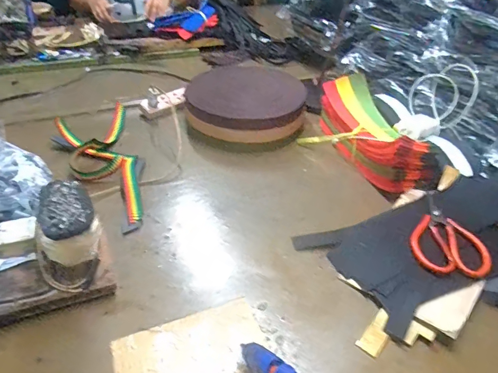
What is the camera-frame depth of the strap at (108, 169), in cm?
73.6
